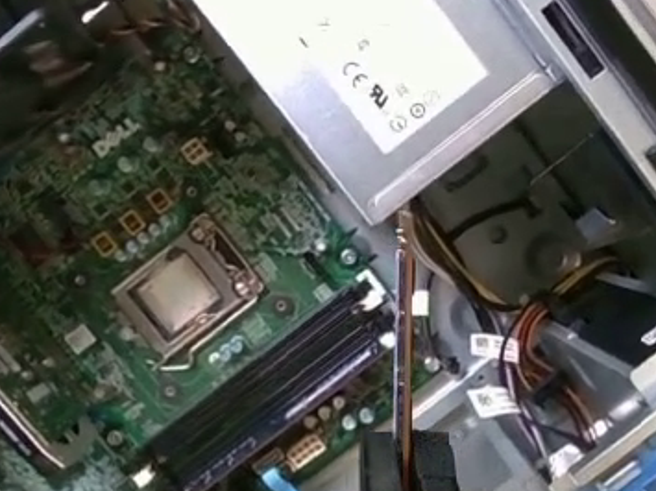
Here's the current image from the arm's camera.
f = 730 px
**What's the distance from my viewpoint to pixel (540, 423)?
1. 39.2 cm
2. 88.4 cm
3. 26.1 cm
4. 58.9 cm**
1

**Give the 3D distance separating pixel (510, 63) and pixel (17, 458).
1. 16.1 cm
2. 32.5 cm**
2

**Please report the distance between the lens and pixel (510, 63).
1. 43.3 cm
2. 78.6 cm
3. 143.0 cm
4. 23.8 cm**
4

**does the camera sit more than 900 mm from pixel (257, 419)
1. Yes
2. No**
2

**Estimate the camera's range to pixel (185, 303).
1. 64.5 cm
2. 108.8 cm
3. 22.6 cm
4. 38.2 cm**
4

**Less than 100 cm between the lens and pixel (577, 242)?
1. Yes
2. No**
1

